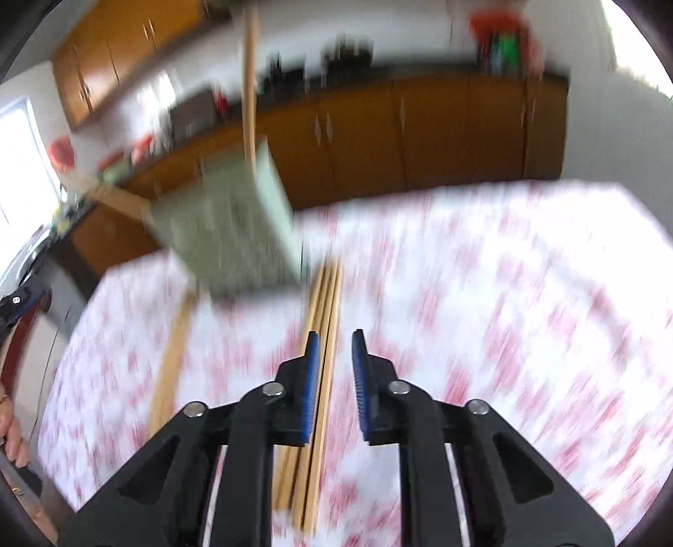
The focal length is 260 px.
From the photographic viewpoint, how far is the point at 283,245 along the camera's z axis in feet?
0.753

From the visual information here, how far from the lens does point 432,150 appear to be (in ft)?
3.899

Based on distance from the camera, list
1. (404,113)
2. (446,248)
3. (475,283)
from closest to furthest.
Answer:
1. (475,283)
2. (446,248)
3. (404,113)

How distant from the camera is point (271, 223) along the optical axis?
0.687 feet

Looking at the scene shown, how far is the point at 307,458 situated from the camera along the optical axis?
15.1 cm

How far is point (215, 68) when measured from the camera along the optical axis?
124.5 centimetres

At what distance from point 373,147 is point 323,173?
29.8cm

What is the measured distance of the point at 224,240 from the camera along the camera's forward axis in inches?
8.57

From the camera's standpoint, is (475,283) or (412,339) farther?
(475,283)

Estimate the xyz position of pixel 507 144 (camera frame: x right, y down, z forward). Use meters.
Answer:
(0.957, -0.720, 1.088)

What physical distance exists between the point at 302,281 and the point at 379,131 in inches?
45.24

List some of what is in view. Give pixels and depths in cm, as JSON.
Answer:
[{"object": "red-and-white floral cloth", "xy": [504, 294], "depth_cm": 21.4}, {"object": "single wooden stick", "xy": [172, 358], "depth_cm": 24.3}]

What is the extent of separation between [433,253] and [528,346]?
0.482 feet

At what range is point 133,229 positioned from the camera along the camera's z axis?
1.436 metres

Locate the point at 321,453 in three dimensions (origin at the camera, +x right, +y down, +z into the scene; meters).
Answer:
(-0.010, 0.130, 0.154)

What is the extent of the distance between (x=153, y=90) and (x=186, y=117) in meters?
0.476

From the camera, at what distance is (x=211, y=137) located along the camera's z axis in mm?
1136

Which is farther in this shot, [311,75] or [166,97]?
[166,97]
